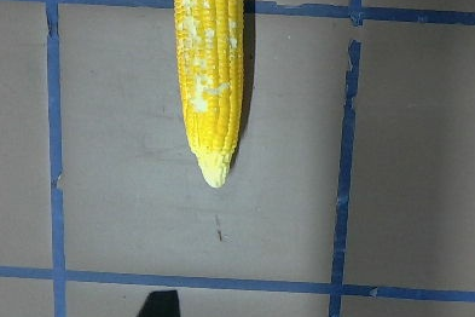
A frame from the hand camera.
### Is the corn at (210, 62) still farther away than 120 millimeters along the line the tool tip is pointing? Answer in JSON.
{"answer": true}

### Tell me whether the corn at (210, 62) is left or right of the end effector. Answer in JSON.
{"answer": "left"}

